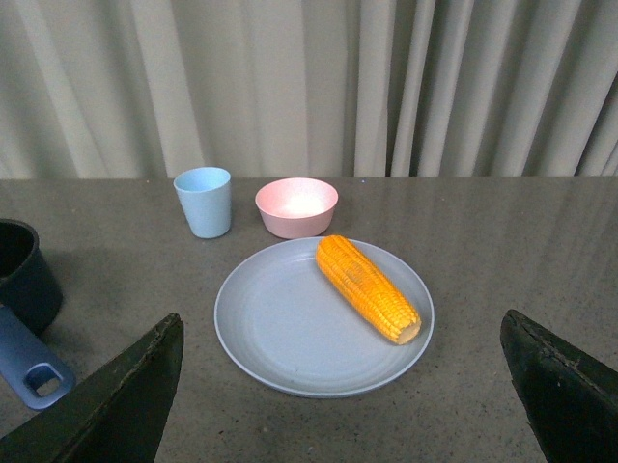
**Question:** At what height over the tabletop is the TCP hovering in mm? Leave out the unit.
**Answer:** 235

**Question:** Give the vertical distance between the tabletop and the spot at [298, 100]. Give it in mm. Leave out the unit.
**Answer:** 150

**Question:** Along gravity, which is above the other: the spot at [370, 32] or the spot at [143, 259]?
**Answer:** spot at [370, 32]

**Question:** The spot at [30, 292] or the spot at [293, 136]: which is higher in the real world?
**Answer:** spot at [293, 136]

